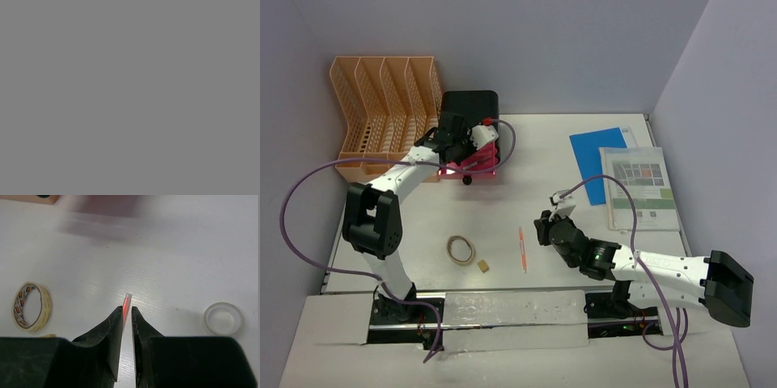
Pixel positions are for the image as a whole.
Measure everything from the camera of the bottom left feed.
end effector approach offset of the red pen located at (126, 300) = 8.4 centimeters
